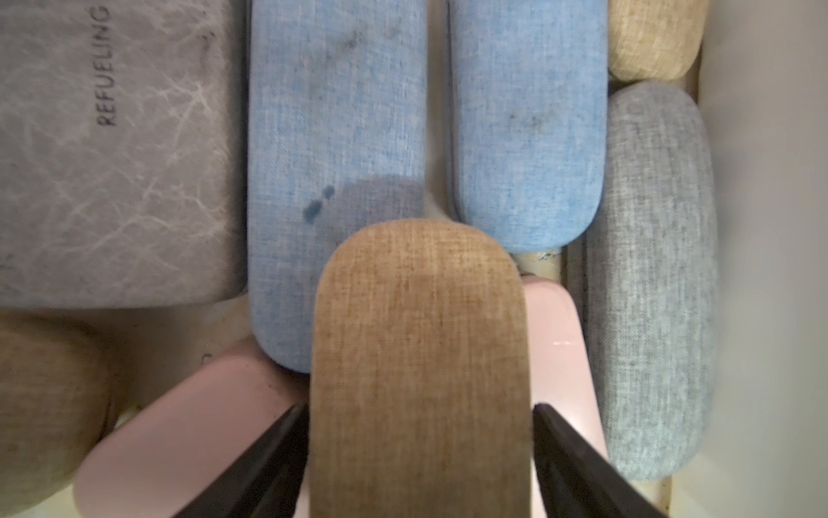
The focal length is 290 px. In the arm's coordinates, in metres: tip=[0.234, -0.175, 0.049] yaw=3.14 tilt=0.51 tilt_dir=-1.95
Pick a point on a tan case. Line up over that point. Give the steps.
Tan case: at (421, 350)
Going straight down, the gripper lands at: (416, 420)
Gap right in the image: about -0.004 m
Gap up in the image: about 0.029 m
Image right, in the arm's axes = (cos(yaw), sin(yaw)) = (cos(3.14), sin(3.14)) = (-1.000, 0.002)
Image up, in the arm's axes = (-sin(yaw), cos(yaw)) = (-0.002, -1.000)
Move = gap right * image right + gap up * image up = -0.004 * (-1.000, 0.002) + 0.029 * (-0.002, -1.000) = (0.004, -0.029) m
New position = tip + move = (0.234, -0.175) + (0.004, -0.029) = (0.238, -0.204) m
Length of the move = sqrt(0.004^2 + (-0.029)^2) = 0.029 m
Lined up to begin with (within 0.02 m)? 0.029 >= 0.02, so no
